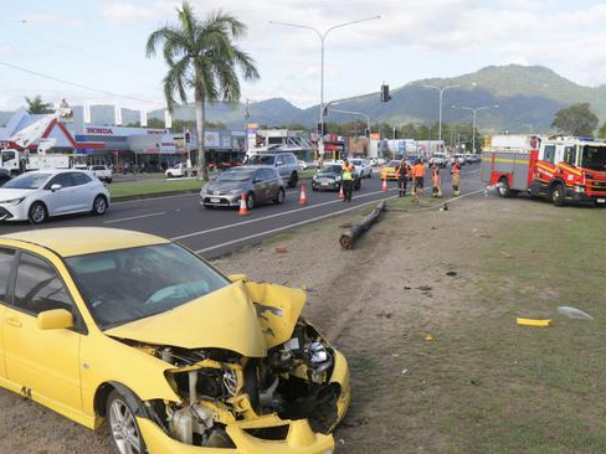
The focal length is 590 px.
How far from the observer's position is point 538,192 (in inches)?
961

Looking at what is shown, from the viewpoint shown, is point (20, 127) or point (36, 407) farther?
point (20, 127)

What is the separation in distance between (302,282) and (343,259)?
2.12 m

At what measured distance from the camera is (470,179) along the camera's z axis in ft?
148

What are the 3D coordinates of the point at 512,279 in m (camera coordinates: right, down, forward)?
(3.32, 0.84, 9.25)

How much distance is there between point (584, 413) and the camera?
14.6 ft

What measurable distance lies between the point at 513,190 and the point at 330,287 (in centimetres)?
2006

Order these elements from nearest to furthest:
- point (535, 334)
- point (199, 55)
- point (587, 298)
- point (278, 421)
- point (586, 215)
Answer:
point (278, 421)
point (535, 334)
point (587, 298)
point (586, 215)
point (199, 55)

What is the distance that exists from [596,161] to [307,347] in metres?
21.4

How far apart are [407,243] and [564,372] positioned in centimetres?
782

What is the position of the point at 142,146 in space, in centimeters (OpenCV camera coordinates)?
(-1868, -932, 6966)

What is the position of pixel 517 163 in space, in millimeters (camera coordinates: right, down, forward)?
(9503, -2837, 25856)

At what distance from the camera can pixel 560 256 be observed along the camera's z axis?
11360 millimetres

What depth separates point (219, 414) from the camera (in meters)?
3.47

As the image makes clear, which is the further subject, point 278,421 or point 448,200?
point 448,200

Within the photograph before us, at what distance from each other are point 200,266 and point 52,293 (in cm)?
127

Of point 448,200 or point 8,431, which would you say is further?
point 448,200

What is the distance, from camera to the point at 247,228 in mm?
15960

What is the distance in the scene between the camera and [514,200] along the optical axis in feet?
83.3

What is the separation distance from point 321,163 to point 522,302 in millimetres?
38791

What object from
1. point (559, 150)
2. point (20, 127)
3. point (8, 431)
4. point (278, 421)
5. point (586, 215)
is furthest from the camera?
point (20, 127)

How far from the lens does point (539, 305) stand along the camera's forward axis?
7.68 metres

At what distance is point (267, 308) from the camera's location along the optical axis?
4.56m
